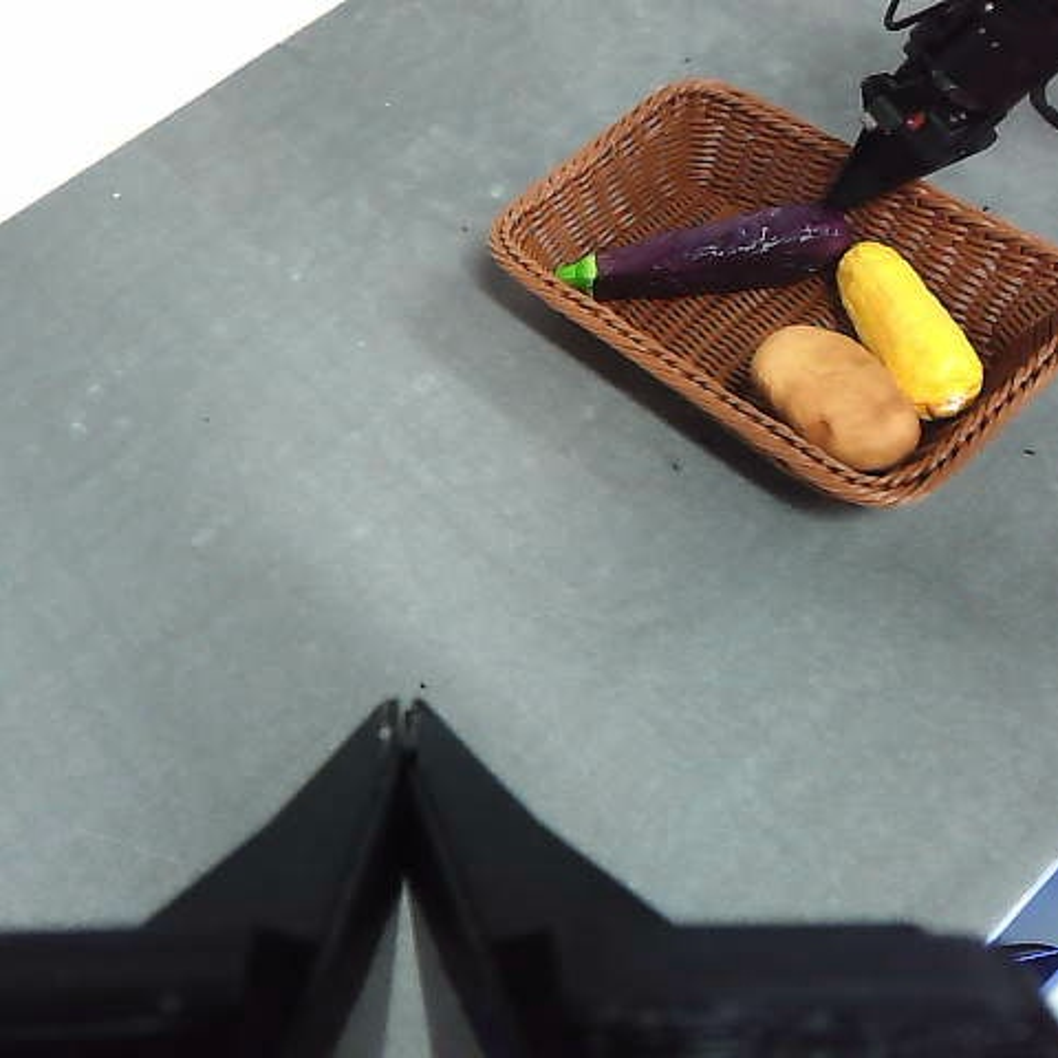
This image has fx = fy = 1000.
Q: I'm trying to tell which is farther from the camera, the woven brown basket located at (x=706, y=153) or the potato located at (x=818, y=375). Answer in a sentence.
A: Of the pair the woven brown basket located at (x=706, y=153) and the potato located at (x=818, y=375), the one farther out is the woven brown basket.
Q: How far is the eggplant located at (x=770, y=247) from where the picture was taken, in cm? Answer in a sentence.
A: The camera is separated from the eggplant located at (x=770, y=247) by 56.5cm.
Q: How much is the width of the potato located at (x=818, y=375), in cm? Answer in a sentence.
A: The span of the potato located at (x=818, y=375) from edge to edge is 5.4cm.
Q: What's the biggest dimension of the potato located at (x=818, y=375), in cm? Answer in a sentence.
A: The estimate for the length of the potato located at (x=818, y=375) is 9.4cm.
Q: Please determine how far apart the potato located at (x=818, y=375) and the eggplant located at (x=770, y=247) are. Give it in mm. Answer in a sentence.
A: The real-world distance between the potato located at (x=818, y=375) and the eggplant located at (x=770, y=247) is approximately 101mm.
